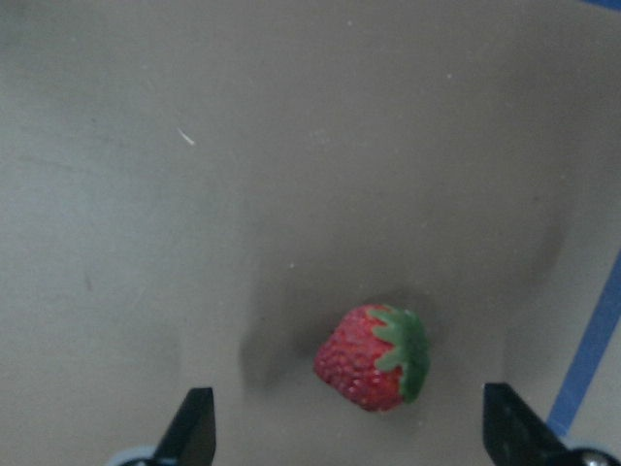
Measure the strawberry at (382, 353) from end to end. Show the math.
Real size ≈ 3.3 cm
Endpoints: (348, 398), (414, 313)
Size in the image = √((414 - 348)² + (398 - 313)²) = 108 px
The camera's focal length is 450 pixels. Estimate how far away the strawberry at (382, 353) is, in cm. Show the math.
Distance = focal length × real size / size in the image = 450 × 3.3 / 108 = 13.8 cm
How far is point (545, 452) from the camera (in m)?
0.110
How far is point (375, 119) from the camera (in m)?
0.137
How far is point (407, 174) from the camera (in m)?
0.141
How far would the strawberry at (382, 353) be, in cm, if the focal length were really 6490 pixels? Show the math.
Distance = focal length × real size / size in the image = 6490 × 3.3 / 108 = 198.3 cm
